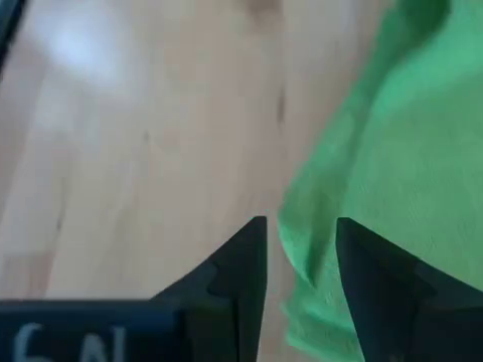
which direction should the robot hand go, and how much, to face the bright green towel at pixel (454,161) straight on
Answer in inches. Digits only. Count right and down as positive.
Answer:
[+3.1, -0.3]
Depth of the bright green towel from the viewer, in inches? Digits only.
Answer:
6.4
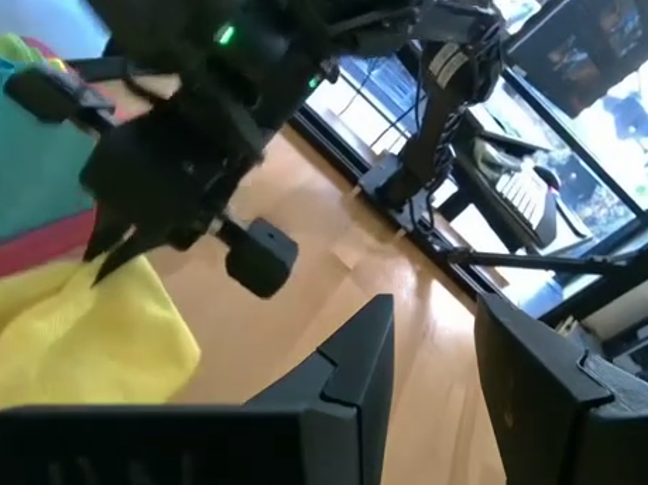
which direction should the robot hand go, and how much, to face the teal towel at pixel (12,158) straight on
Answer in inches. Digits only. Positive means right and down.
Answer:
[-11.3, +0.0]
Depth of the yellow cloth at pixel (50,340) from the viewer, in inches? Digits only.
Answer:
11.4
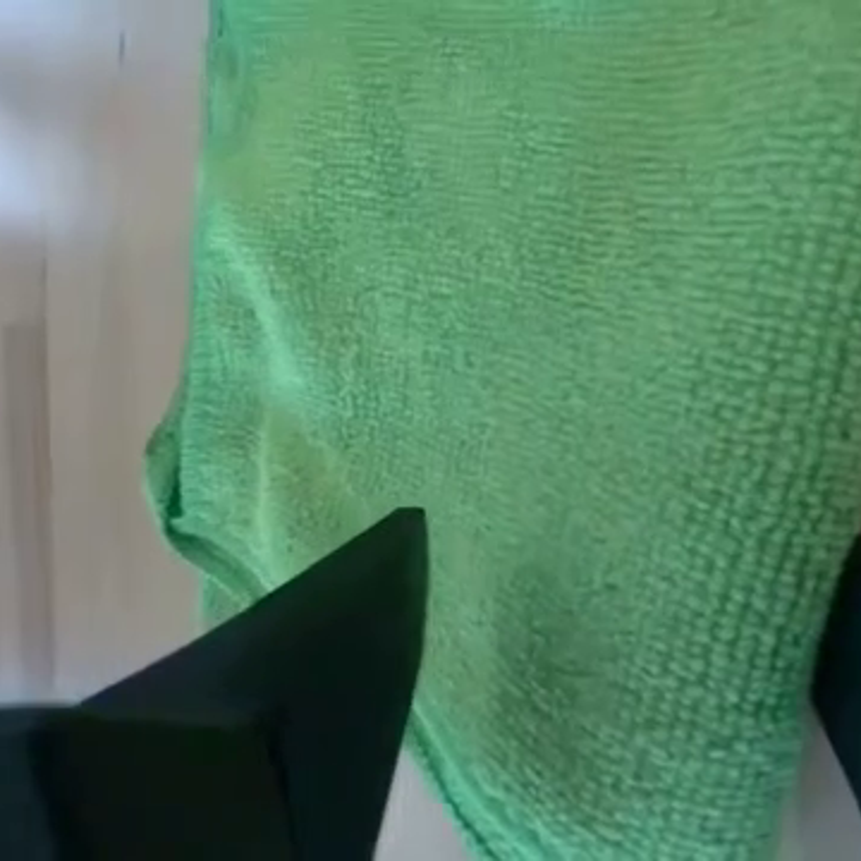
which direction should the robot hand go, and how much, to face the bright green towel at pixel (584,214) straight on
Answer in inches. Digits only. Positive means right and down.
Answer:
[-0.1, -1.8]
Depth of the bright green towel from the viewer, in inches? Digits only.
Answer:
4.4
